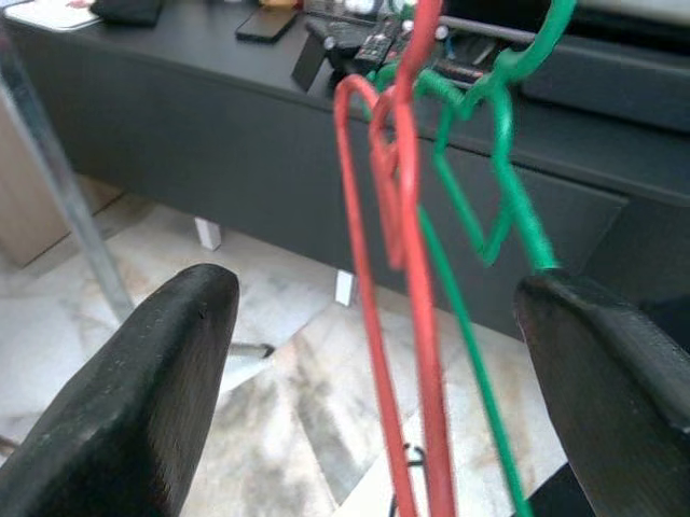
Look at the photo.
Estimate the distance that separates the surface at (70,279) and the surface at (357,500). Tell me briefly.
Roughly 827 mm.
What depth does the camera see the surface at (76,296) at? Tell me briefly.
1013 mm, roughly.
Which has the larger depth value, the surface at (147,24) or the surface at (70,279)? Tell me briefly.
I'd go with the surface at (70,279).
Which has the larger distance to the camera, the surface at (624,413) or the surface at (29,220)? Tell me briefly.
It would be the surface at (29,220).
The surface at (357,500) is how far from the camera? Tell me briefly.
Estimated at 765 mm.
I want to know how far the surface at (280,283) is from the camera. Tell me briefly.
About 1074 mm.
